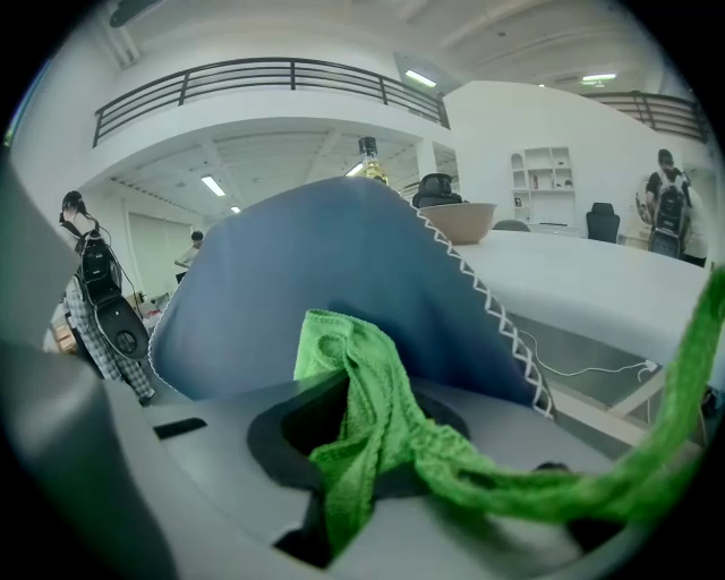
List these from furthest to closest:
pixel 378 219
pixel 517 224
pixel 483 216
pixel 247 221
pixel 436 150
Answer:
pixel 436 150 > pixel 517 224 > pixel 483 216 > pixel 247 221 > pixel 378 219

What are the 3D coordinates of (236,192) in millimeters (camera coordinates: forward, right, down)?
(3576, -3347, -2515)

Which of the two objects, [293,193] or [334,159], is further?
[334,159]

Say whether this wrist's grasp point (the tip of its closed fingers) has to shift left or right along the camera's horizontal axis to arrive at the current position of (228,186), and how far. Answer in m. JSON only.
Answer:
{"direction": "left", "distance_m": 3.210}

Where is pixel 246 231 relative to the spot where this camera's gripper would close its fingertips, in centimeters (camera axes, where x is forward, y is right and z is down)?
(3.6, -10.5, -10.6)

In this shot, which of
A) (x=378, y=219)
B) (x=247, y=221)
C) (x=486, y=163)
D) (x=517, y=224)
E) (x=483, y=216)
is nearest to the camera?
(x=378, y=219)

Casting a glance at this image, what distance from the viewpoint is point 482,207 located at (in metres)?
0.18

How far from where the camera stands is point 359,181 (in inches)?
4.43

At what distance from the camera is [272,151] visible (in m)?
2.38

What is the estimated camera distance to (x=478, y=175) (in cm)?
239.8

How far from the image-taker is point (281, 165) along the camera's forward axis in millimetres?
3040

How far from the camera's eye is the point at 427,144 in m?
2.39

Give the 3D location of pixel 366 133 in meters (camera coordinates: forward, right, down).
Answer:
(2.107, 0.064, -2.371)

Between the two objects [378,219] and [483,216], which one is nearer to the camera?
[378,219]

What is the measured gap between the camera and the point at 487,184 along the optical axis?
231.5cm

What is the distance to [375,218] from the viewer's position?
108 millimetres

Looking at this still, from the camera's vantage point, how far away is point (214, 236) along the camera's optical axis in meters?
0.17

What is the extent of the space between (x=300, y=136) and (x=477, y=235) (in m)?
3.31

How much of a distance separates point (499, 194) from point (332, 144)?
2948 millimetres

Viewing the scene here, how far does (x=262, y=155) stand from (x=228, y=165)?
2.302ft

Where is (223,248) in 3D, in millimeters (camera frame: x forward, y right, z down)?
(156, -153, -42)

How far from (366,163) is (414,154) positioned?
4365mm

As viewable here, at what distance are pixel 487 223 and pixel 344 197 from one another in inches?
7.67

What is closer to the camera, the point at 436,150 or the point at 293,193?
the point at 293,193

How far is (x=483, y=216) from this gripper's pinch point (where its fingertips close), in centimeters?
22.8

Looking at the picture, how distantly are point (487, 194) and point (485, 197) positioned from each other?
0.239ft
